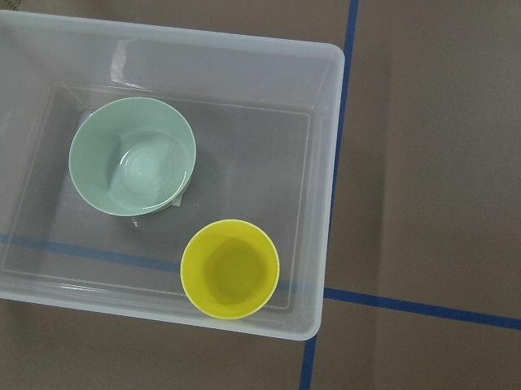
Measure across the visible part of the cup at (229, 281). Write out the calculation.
Real span ≈ 7.7 cm
Edges: (229, 219), (229, 319)
Apparent span = 319 − 219 = 100 px
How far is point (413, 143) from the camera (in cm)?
40.5
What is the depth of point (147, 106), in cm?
37.5
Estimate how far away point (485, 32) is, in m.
0.439
